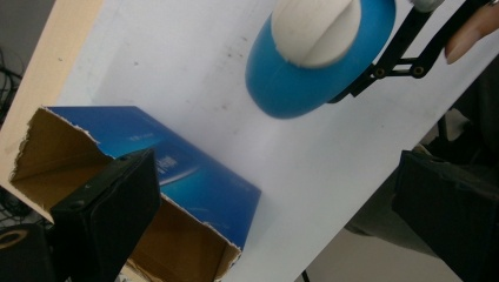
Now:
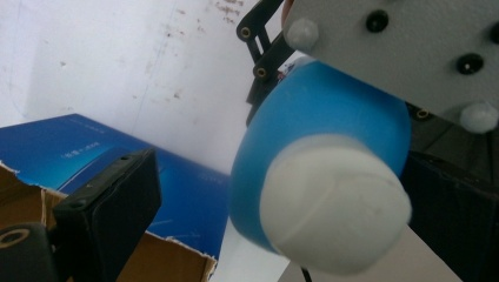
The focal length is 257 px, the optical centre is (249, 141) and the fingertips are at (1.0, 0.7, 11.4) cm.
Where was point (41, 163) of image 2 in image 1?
[114, 140]
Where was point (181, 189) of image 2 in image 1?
[216, 188]
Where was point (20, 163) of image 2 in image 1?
[99, 137]
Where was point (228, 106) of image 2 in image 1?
[266, 124]
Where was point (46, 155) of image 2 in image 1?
[116, 135]
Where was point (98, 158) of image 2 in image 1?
[152, 146]
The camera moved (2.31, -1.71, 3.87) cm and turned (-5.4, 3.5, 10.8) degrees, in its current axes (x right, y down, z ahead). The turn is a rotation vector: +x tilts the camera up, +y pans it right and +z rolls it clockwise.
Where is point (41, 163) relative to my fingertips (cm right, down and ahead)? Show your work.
Match in image 1: (114, 140)
Lens distortion: small
Corrected for the turn = (114, 140) rotated by (5.4, -3.5, -10.8) degrees = (93, 143)
Disparity in x = 93 − 41 = 52 px
Pixels from centre = 93 − 249 = -156 px
Depth = (focal length × move right − pixels from centre × move ahead) / disparity = (257 × 2.31 − (-156) × 3.87) / 52 = (593.67 − (-603.72)) / 52 = 1197.39 / 52 = 23.0 cm
Right of the camera ≈ -18.9 cm
Down from the camera ≈ 2.1 cm
From the fingertips = (right, down, depth) − fingertips = (-18.9, 2.1, 23.0) − (1.0, 0.7, 11.4) = (-19.9, 1.4, 11.6) cm
Between the fingers? no
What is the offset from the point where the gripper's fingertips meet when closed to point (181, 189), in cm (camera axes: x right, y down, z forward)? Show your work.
Match in image 1: (216, 188)
Lens distortion: small
Corrected for the turn = (216, 188) rotated by (5.4, -3.5, -10.8) degrees = (208, 171)
Disparity in x = 208 − 181 = 27 px
Pixels from centre = 208 − 249 = -41 px
Depth = (focal length × move right − pixels from centre × move ahead) / disparity = (257 × 2.31 − (-41) × 3.87) / 27 = (593.67 − (-158.67)) / 27 = 752.34 / 27 = 27.9 cm
Right of the camera = (x − centre x) × depth / focal length = (181 − 249) × 27.9 / 257 = -7.4 cm
Down from the camera = (y − centre y) × depth / focal length = (189 − 141) × 27.9 / 257 = 5.2 cm
From the fingertips = (right, down, depth) − fingertips = (-7.4, 5.2, 27.9) − (1.0, 0.7, 11.4) = (-8.4, 4.5, 16.5) cm
Between the fingers? no
